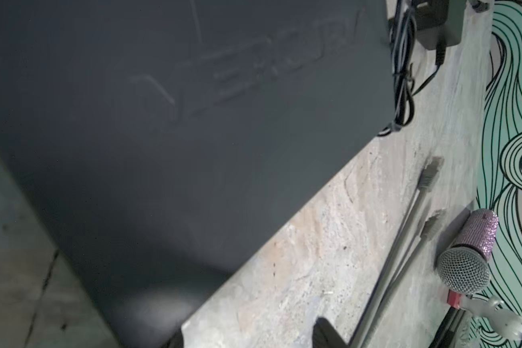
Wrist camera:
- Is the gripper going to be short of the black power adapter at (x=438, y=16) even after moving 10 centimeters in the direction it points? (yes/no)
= yes
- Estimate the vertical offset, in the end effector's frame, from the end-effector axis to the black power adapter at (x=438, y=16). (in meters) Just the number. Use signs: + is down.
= -0.097
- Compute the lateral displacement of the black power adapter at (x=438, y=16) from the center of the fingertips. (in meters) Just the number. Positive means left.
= -0.144
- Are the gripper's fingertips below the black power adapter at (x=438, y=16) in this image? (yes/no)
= yes
